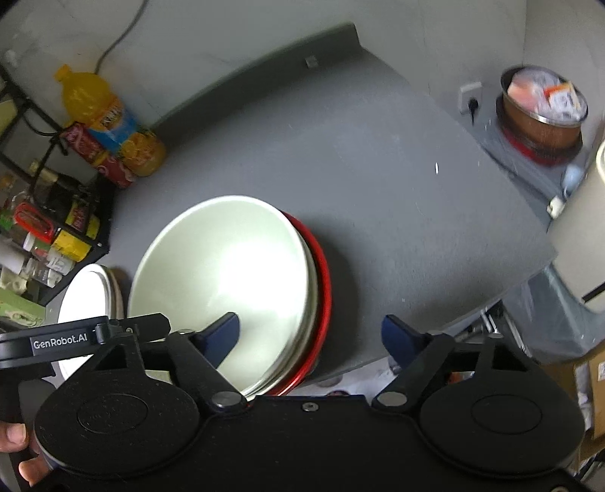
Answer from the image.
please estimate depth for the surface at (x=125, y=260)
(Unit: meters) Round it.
About 0.38 meters.
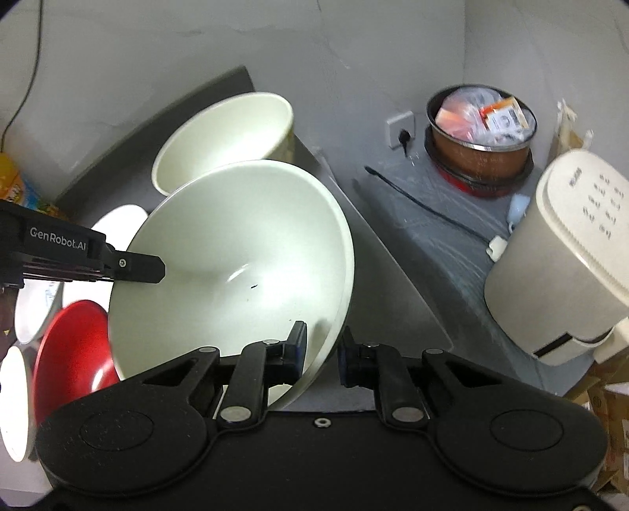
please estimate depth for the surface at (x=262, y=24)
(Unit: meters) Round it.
About 0.35 meters.
